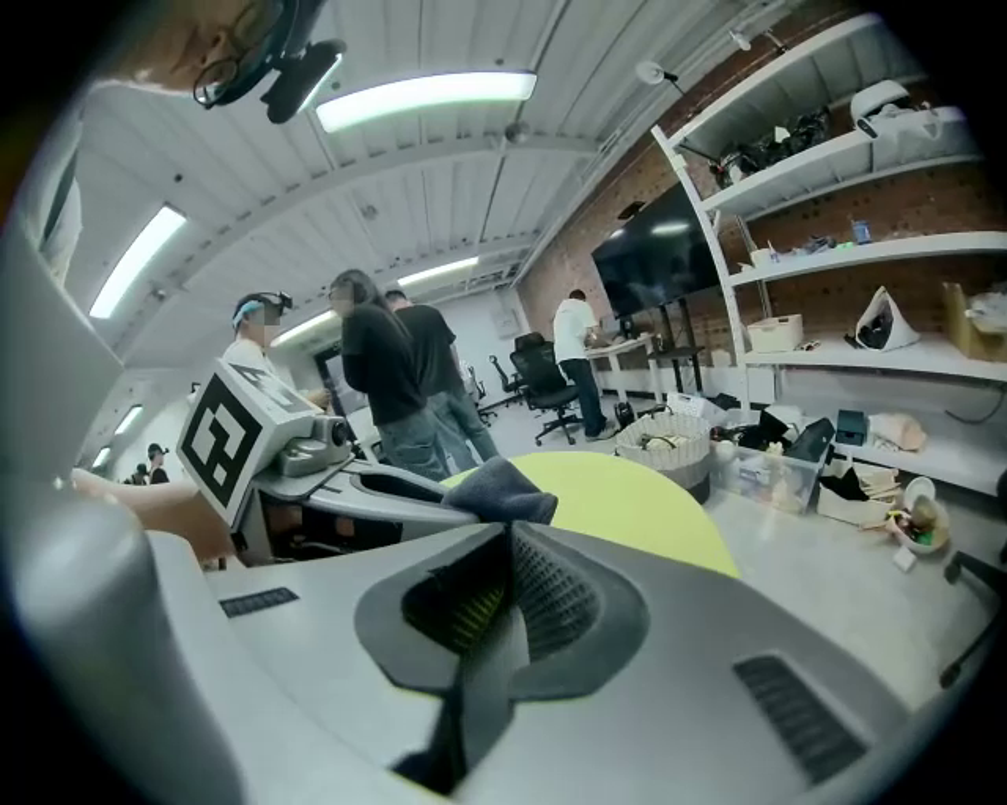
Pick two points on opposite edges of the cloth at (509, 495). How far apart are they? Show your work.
True span ≈ 6.7 cm
Edges: (465, 478), (554, 513)
Span in the image = sqrt((554 - 465)^2 + (513 - 478)^2) = 96 px
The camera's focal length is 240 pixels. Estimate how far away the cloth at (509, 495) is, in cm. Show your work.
Depth = focal length * true span / span in the image = 240 * 6.7 / 96 = 16.8 cm
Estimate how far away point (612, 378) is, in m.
3.360
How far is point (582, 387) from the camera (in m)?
2.078
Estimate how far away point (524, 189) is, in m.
2.430
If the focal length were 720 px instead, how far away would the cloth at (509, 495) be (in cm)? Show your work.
Depth = focal length * true span / span in the image = 720 * 6.7 / 96 = 50.2 cm
